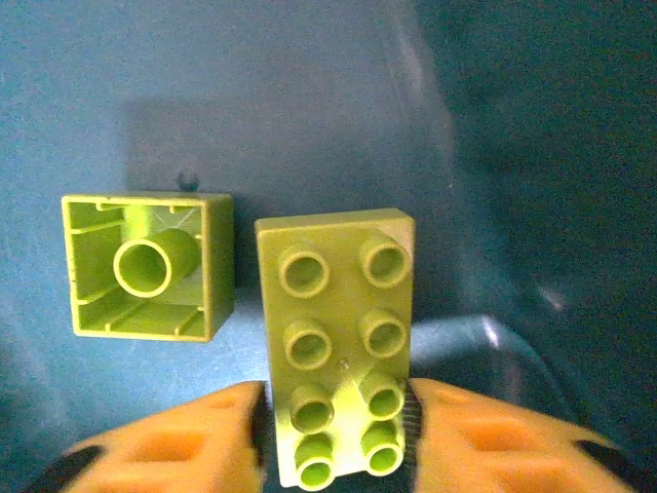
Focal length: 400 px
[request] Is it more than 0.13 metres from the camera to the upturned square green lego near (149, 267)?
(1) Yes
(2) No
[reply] 2
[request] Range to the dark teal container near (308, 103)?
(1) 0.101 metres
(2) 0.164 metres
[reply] 1
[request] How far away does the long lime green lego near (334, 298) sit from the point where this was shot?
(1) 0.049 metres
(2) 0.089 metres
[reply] 2
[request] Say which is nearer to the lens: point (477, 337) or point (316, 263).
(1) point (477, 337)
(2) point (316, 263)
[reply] 2
